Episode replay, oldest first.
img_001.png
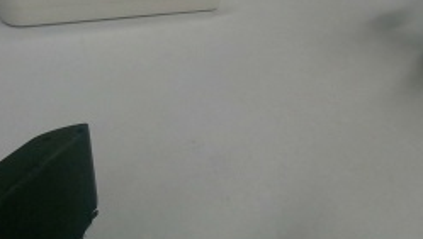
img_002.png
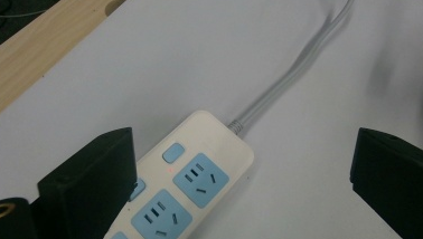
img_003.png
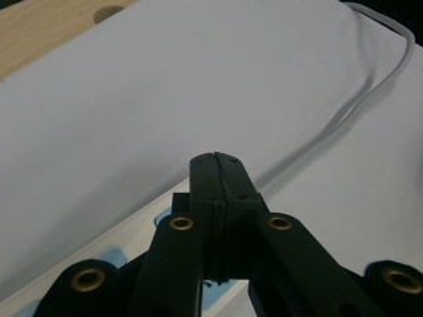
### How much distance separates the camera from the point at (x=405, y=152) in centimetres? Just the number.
29

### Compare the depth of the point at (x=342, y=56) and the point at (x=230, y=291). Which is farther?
point at (x=342, y=56)

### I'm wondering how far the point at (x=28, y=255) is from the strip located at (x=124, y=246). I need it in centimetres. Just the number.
7

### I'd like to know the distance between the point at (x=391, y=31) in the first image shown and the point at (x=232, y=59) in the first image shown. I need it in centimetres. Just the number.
20

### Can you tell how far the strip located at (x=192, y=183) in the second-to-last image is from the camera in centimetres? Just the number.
20

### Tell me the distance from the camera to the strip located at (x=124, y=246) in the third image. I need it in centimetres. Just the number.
15

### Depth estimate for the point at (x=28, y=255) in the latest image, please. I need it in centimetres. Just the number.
17

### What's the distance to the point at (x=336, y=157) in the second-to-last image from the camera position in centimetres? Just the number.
24

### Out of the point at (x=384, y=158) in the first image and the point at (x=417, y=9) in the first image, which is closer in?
point at (x=384, y=158) in the first image

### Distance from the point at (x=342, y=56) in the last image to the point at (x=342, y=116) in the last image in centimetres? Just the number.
9

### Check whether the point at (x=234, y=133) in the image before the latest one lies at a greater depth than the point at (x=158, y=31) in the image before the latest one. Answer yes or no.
No.

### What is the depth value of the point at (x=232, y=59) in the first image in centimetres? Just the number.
27

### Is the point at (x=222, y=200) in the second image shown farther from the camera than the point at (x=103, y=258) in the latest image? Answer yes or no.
Yes.

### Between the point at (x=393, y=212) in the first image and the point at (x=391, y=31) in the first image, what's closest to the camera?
point at (x=393, y=212) in the first image

